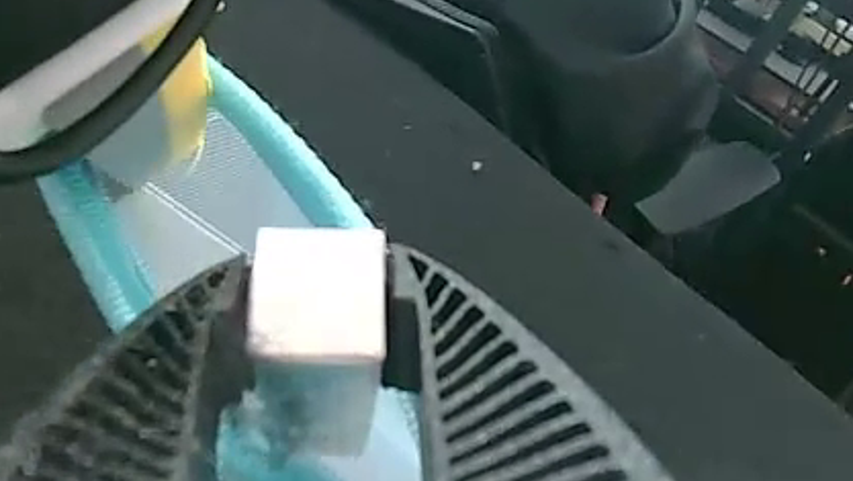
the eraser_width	1.8 centimeters
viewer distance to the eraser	12.2 centimeters
